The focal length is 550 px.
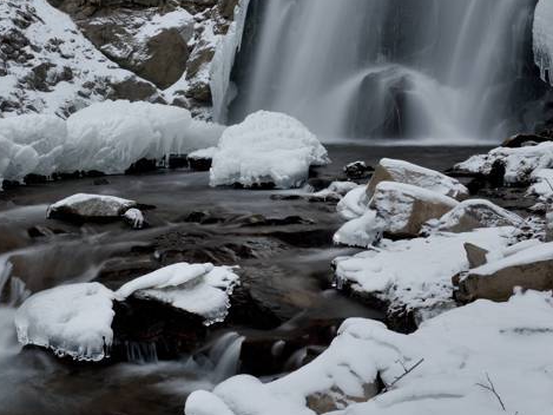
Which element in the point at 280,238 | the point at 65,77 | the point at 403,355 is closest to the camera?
the point at 403,355

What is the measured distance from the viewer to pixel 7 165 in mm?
7298

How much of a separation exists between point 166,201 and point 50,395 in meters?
4.06

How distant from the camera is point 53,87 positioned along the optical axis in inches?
529

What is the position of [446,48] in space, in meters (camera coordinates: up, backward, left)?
(3.31, -12.16, -3.41)

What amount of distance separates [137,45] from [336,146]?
23.5ft

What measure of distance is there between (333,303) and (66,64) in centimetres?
1249

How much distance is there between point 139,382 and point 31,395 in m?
0.61

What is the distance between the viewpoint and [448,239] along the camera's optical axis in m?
4.00

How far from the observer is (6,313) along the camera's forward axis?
3875 mm

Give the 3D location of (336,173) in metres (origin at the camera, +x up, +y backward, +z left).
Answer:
(0.49, -8.10, -0.79)

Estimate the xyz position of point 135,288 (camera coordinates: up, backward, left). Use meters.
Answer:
(-0.51, -3.42, 0.90)

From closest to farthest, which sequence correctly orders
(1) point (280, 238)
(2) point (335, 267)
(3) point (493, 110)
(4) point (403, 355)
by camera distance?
(4) point (403, 355), (2) point (335, 267), (1) point (280, 238), (3) point (493, 110)

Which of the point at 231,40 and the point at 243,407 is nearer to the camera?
the point at 243,407

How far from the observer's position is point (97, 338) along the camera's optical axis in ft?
10.8

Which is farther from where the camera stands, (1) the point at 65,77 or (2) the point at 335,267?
(1) the point at 65,77

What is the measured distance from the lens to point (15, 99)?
12.2 meters

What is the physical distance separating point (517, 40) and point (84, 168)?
818 cm

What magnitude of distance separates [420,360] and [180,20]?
15.3 meters

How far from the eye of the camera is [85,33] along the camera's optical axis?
14930 mm

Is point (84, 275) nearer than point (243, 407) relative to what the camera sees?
No

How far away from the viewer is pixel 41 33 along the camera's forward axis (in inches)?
549

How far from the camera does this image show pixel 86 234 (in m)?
5.18
